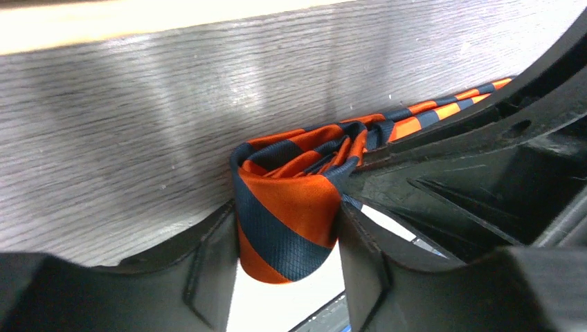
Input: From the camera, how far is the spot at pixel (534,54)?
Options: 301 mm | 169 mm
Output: 301 mm
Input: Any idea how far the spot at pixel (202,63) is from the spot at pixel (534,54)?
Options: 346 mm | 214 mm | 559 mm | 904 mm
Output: 346 mm
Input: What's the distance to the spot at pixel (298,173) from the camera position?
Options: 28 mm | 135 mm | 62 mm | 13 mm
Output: 135 mm
